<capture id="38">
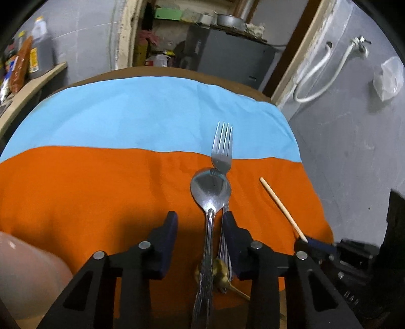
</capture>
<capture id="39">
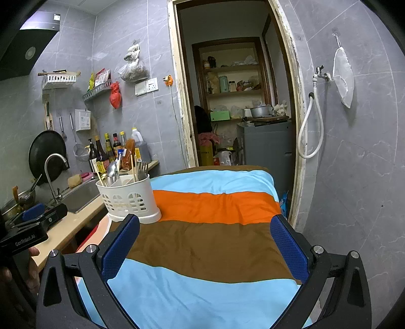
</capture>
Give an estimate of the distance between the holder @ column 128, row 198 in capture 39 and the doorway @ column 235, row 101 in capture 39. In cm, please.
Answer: roughly 209.2 cm
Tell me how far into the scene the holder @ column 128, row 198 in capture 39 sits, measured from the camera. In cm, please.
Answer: roughly 37.6 cm
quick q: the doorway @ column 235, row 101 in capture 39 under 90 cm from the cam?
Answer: no
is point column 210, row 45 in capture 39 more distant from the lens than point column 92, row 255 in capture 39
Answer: yes
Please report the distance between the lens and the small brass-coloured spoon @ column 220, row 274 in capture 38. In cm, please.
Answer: roughly 10.5 cm
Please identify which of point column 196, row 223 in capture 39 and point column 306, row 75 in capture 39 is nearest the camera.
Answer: point column 196, row 223 in capture 39
